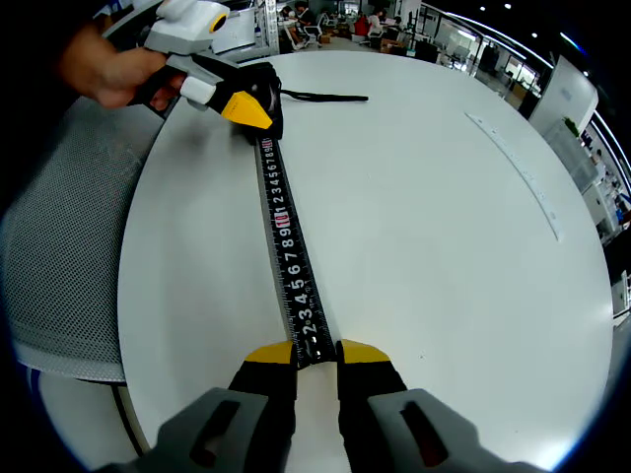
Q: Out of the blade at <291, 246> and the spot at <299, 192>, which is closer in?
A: blade at <291, 246>
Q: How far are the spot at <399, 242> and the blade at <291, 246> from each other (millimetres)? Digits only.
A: 84
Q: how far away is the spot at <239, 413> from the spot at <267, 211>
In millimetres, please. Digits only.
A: 146
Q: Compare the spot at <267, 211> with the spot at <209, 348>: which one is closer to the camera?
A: spot at <209, 348>
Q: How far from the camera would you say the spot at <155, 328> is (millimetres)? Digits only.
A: 123
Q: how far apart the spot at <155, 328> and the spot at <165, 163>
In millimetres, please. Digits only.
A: 209
